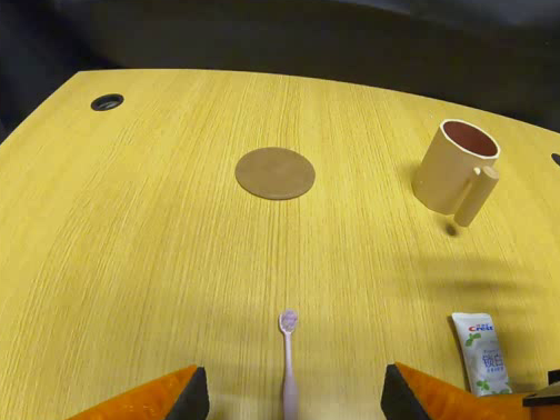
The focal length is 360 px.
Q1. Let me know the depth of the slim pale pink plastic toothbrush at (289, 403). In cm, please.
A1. 22.0 cm

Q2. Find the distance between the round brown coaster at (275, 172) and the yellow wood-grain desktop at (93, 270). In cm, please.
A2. 22.9 cm

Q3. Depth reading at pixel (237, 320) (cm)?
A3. 27.0 cm

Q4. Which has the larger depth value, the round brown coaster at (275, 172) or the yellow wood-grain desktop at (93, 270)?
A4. the round brown coaster

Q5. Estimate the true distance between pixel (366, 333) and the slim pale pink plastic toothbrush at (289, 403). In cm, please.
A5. 9.2 cm

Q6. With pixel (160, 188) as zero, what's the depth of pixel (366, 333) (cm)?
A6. -10.3 cm

